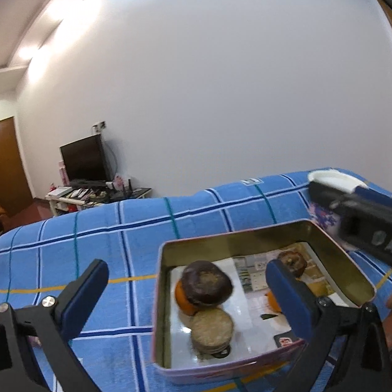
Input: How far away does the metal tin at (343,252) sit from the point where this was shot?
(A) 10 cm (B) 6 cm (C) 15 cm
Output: C
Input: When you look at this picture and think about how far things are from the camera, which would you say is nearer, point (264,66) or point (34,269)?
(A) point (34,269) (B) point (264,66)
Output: A
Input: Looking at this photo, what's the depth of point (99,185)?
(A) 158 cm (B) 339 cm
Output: A
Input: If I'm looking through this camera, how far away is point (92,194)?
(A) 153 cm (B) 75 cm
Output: A
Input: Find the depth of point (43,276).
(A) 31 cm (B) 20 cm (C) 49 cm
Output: B
